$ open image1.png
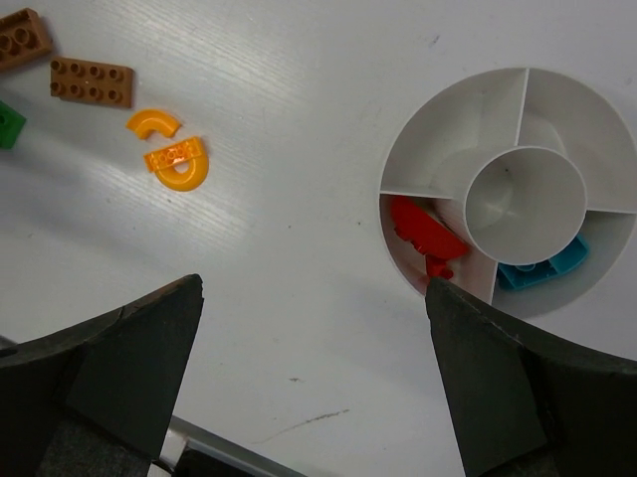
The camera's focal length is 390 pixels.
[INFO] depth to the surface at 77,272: 0.356 m
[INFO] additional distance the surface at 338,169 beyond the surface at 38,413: 0.253 m
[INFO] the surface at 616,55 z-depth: 0.288 m
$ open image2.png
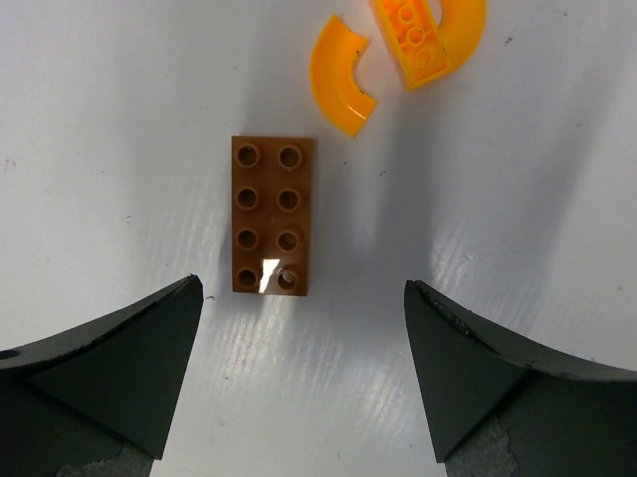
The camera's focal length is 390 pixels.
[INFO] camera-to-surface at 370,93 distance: 0.151 m
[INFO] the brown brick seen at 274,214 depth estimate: 0.155 m
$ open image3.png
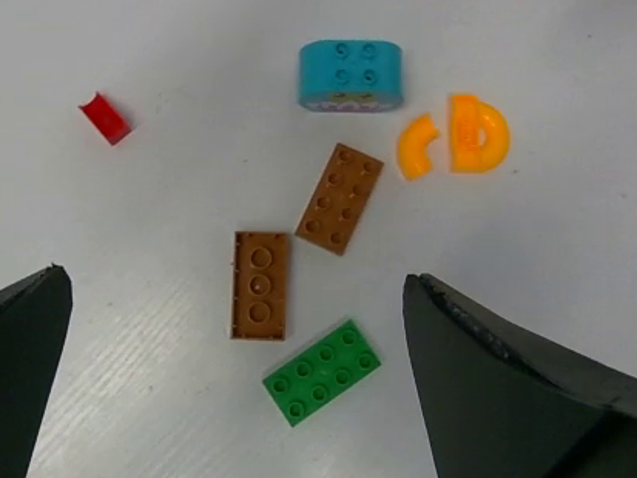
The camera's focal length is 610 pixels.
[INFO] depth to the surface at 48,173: 0.365 m
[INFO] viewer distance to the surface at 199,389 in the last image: 0.357 m
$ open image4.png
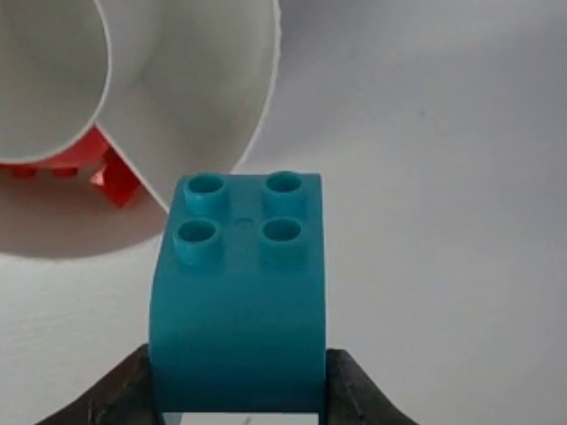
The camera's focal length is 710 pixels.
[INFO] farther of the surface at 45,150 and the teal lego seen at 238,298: The surface at 45,150
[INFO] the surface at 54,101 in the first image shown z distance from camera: 0.326 m
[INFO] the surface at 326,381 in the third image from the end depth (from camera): 0.176 m
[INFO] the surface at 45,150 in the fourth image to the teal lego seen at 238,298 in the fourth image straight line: 0.095 m
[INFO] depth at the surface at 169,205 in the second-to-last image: 0.369 m
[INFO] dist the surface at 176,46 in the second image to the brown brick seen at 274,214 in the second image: 0.078 m
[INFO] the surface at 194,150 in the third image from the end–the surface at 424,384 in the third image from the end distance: 0.125 m
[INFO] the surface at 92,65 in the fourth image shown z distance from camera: 0.282 m
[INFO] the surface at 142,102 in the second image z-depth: 0.159 m
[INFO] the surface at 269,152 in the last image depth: 0.323 m
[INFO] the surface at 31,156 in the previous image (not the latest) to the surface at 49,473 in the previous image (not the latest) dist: 0.193 m
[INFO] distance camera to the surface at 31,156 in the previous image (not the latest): 0.366 m
